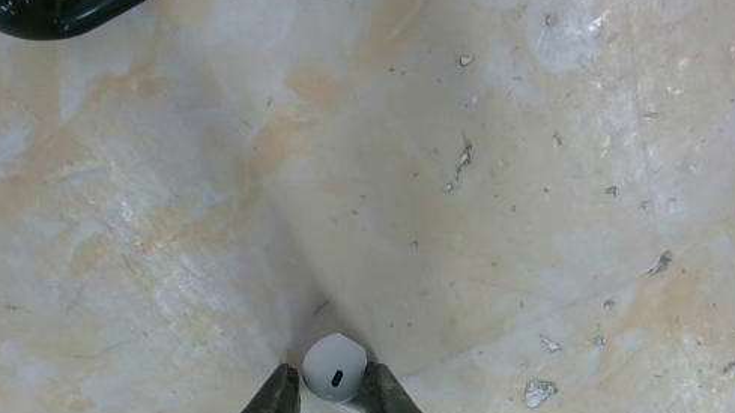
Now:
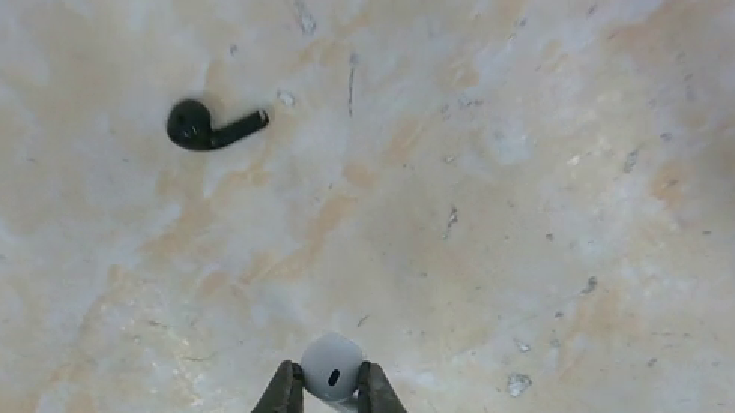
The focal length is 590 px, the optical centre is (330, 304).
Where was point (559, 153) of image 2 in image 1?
[649, 55]
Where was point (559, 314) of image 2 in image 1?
[610, 302]
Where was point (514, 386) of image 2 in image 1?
[533, 395]
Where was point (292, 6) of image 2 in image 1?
out of view
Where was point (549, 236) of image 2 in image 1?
[612, 189]
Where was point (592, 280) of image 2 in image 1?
[667, 255]
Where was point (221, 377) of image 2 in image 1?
[120, 380]
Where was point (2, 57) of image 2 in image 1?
out of view
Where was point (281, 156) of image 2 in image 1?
[184, 50]
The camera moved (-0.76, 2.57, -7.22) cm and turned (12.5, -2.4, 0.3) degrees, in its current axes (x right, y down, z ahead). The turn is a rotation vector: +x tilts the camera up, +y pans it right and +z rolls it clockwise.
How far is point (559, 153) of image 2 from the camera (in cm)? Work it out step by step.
In image 1: (649, 55)
Lens distortion: small
Without the rotation = (649, 55) rotated by (-12.5, 2.4, -0.3) degrees = (659, 190)
Shift in x = 659 - 559 = 100 px
Pixels from centre = 659 - 330 = 329 px
Depth = (focal length · move right - pixels from centre · move ahead) / shift = (590 · (-0.76) - 329 · (-7.22)) / 100 = (-448.4 - (-2375.38)) / 100 = 1926.98 / 100 = 19.3 cm
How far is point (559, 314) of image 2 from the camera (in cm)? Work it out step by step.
In image 1: (610, 302)
Lens distortion: small
Without the rotation = (610, 302) rotated by (-12.5, 2.4, -0.3) degrees = (648, 432)
Shift in y = 432 - 314 = 118 px
Pixels from centre = 432 - 304 = 128 px
Depth = (focal length · move down - pixels from centre · move ahead) / shift = (590 · 2.57 - 128 · (-7.22)) / 118 = (1516.3 - (-924.16)) / 118 = 2440.46 / 118 = 20.7 cm
